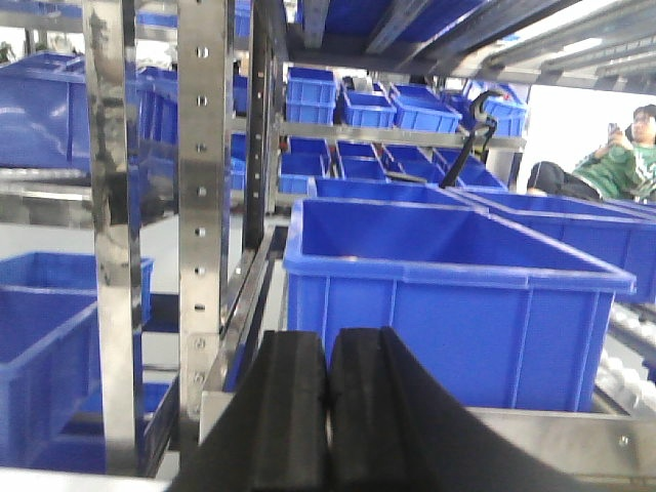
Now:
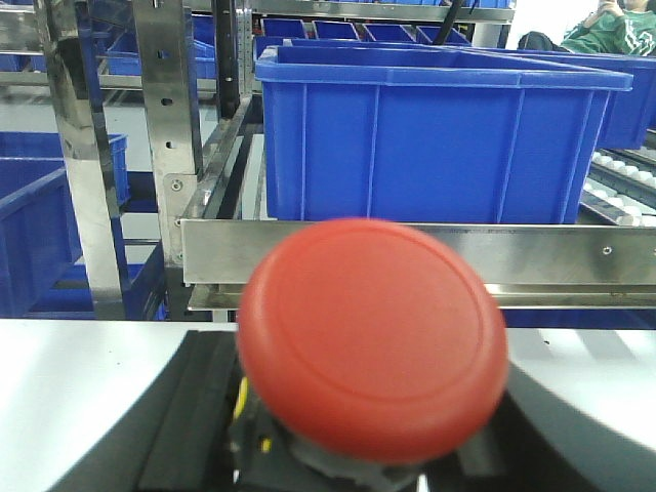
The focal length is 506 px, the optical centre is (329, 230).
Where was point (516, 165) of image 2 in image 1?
[528, 354]
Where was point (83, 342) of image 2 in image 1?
out of view
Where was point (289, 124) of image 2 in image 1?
[312, 308]
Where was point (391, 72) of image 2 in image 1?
[407, 268]
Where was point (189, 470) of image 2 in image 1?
on the gripper
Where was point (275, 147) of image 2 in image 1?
[297, 330]
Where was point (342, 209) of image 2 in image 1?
hidden
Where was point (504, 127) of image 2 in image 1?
[515, 319]
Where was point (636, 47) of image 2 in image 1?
[646, 178]
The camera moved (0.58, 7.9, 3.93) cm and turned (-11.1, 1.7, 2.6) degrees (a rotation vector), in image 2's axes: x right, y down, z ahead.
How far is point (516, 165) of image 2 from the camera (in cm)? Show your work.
In image 1: (528, 354)
Lens distortion: small
With the camera's turn undone = (528, 354) rotated by (11.1, -1.7, -2.6) degrees = (509, 244)
Disparity in y = 244 - 165 = 79 px
Pixels from centre = 244 - 230 = 14 px
Depth = (focal length * move down - pixels from centre * move ahead) / disparity = (506 * 7.9 - 14 * 3.93) / 79 = (3997.4 - 55.02) / 79 = 3942.38 / 79 = 49.9 cm
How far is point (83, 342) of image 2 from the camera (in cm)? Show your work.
In image 1: out of view, so can't triangulate
Depth: about 58.1 cm
